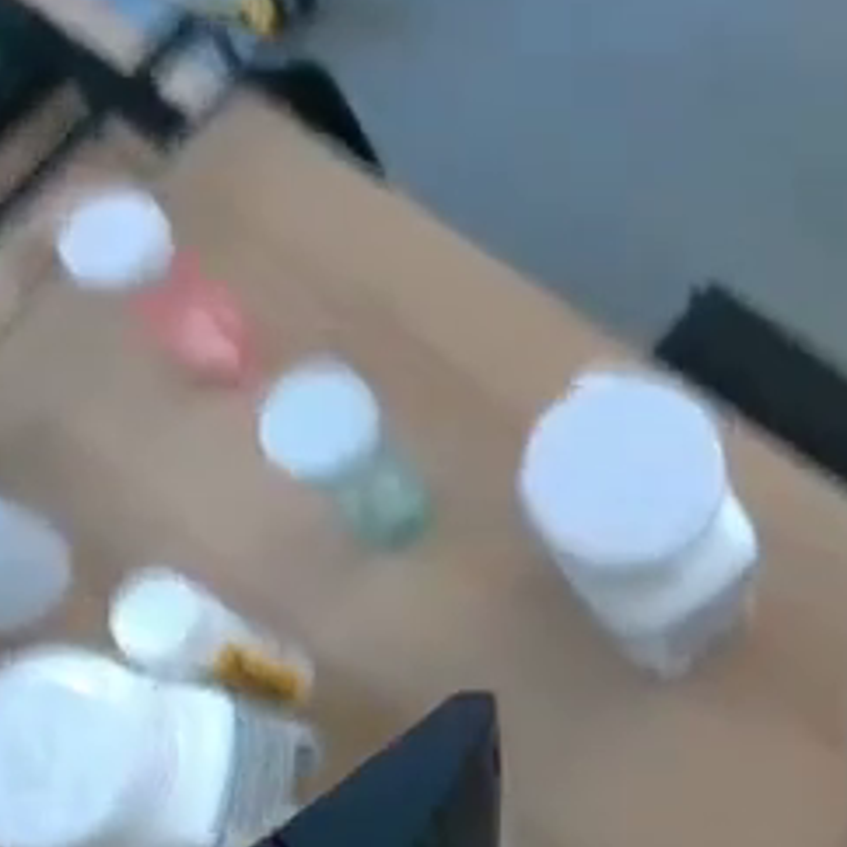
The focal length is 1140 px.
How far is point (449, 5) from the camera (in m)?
1.66
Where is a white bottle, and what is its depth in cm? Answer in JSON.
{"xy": [635, 516], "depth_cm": 21.6}
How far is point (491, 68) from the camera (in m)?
1.61
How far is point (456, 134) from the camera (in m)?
1.57
